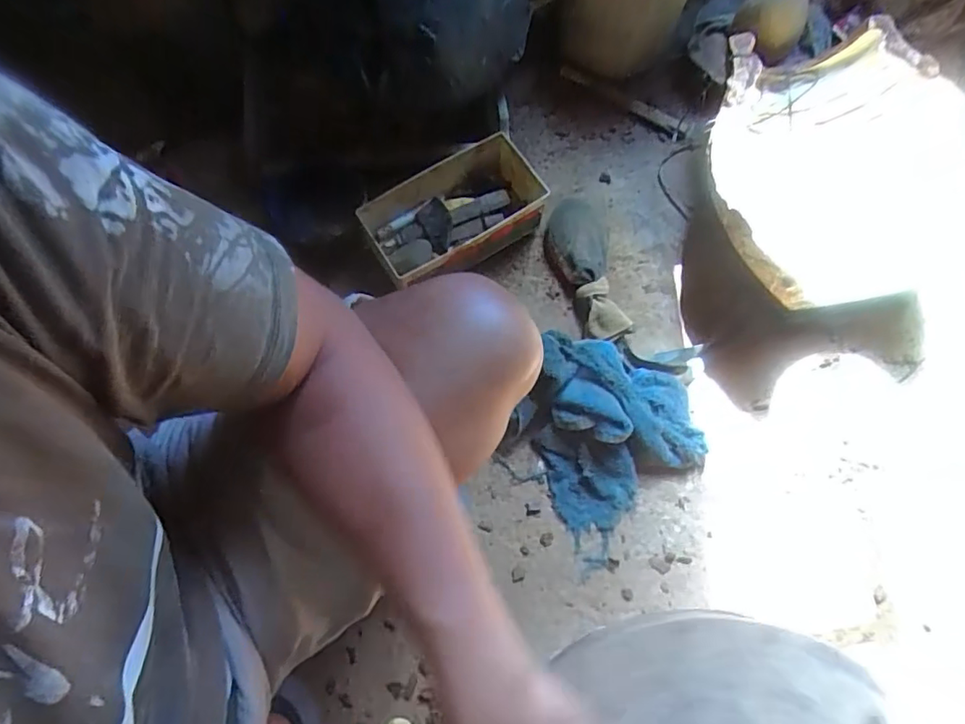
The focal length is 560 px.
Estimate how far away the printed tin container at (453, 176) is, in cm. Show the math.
Endpoints: (376, 260), (535, 172)
Real size ≈ 26.1 cm
Apparent size = √((535 − 376)² + (260 − 172)²) = 182 px
Distance from the camera = focal length × real size / apparent size = 560 × 26.1 / 182 = 80.3 cm
